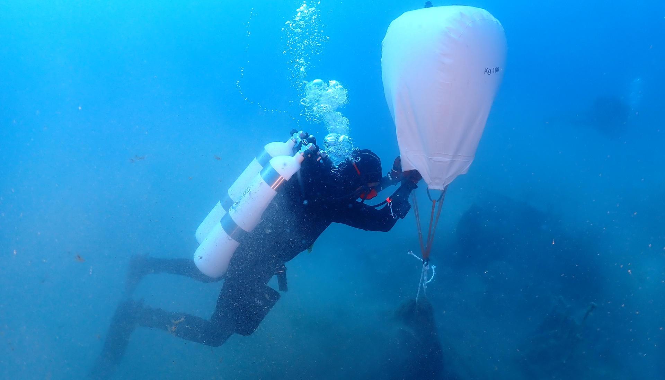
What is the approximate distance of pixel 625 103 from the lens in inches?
521

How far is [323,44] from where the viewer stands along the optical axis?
47.0 feet

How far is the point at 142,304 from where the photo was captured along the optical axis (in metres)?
5.14

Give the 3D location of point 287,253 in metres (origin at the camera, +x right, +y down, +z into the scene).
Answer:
(-0.55, 0.78, 3.63)

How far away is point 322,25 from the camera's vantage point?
569 inches

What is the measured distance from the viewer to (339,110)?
1545 cm

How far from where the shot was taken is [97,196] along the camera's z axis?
11922 mm

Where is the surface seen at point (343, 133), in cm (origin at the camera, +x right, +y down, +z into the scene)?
(26, -142, 738)

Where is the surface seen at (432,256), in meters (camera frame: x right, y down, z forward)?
(3.03, 2.00, 8.91)

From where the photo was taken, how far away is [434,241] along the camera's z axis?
943 cm

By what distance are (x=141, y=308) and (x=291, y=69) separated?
14527mm

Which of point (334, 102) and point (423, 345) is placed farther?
point (334, 102)

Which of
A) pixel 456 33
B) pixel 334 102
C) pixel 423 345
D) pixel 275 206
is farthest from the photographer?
pixel 334 102

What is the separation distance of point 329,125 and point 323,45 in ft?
26.8

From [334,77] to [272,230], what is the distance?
40.4ft

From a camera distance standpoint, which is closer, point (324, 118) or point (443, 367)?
point (443, 367)

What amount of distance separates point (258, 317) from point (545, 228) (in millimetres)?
8901

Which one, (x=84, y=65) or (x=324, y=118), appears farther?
(x=84, y=65)

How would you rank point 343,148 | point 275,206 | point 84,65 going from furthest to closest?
point 84,65 → point 343,148 → point 275,206

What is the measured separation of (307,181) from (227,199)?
1800mm

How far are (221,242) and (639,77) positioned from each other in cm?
2120

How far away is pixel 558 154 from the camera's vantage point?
11219mm

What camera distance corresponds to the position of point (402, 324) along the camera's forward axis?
625cm
